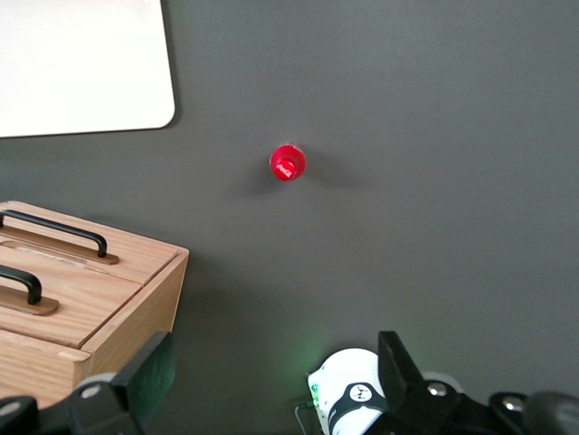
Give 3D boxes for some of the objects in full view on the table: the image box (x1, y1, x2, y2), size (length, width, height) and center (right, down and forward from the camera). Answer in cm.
red bottle: [270, 143, 306, 181]; [4.7, 4.0, 16.7]; [-0.2, -8.9, 52.6] cm

